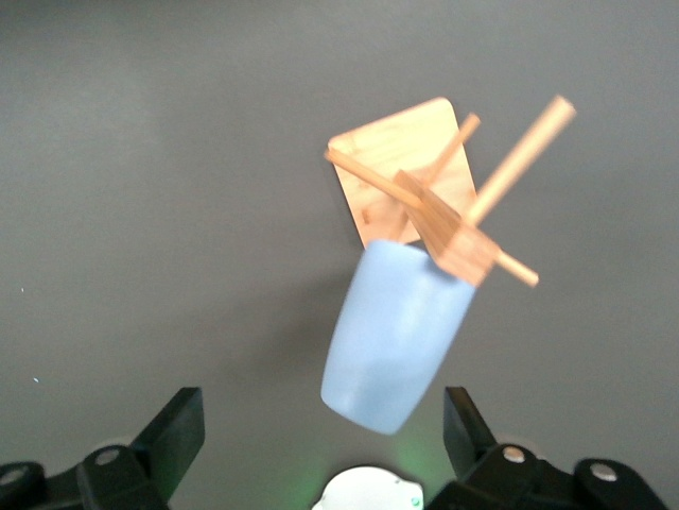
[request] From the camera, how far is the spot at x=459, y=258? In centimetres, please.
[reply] ~21.1 cm
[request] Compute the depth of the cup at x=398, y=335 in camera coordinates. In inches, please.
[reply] ~9.4 in
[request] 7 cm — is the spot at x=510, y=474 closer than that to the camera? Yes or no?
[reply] no
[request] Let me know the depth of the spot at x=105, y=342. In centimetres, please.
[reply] ~61.6 cm
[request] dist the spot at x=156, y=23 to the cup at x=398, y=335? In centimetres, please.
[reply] ~48.6 cm
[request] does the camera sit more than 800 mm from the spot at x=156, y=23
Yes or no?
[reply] no
